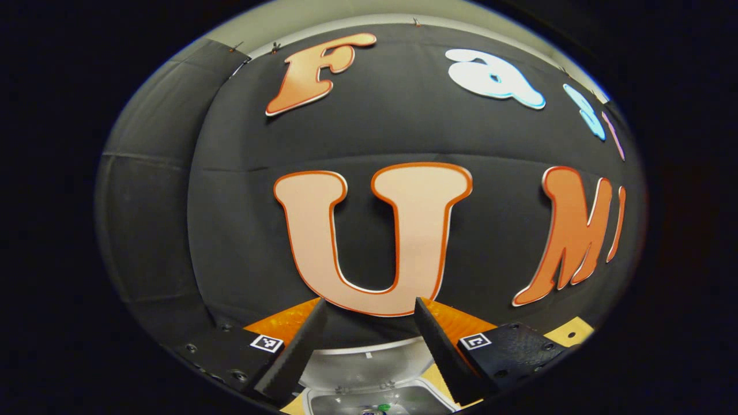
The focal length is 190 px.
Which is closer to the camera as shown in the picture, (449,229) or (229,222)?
(449,229)

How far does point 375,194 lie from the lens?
0.943 ft

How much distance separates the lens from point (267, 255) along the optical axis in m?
0.364

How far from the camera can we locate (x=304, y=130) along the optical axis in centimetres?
34.1

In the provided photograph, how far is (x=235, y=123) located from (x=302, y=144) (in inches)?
11.23

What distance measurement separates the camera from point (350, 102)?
1.054 feet

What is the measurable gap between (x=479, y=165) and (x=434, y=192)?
0.333 ft

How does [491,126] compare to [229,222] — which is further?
[229,222]

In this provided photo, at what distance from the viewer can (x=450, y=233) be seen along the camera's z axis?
10.80 inches

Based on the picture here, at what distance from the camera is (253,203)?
366 millimetres

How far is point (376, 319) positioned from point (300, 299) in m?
0.180

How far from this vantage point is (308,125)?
340 millimetres

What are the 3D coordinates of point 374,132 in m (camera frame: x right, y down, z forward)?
(0.011, -0.164, 0.309)

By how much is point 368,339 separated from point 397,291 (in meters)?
0.203

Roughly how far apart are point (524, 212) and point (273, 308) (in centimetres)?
59.7

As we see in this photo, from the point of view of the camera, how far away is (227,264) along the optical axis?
346 millimetres

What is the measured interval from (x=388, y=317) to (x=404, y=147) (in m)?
0.370

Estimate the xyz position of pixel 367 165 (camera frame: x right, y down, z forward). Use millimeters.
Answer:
(-1, -90, 309)

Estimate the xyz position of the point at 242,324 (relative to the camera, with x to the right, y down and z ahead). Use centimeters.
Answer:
(-36.9, 37.8, 34.4)

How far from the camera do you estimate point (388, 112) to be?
30.4 cm

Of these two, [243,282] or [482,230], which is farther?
[243,282]
